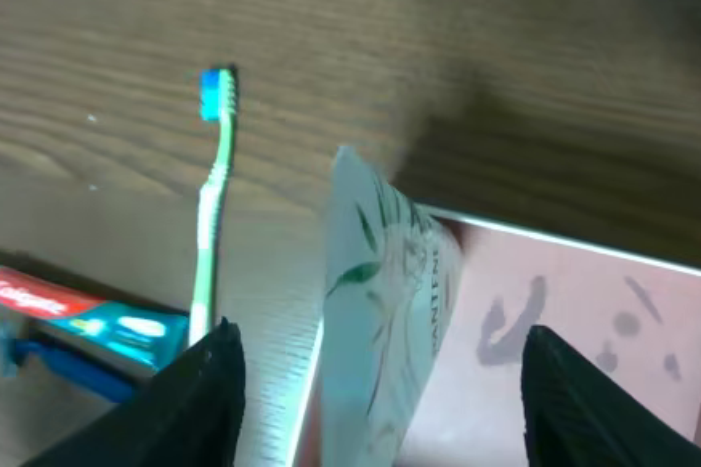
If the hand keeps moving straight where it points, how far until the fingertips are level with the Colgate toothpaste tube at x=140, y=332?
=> 6.4 inches in the pointing direction.
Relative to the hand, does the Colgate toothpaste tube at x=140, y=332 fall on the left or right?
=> My answer: left.
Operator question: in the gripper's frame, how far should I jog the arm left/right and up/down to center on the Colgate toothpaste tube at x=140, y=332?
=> It's 5.6 inches to the left and 5.4 inches down.
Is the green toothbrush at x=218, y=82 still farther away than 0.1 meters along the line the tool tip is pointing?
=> yes
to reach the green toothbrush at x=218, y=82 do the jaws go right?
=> no
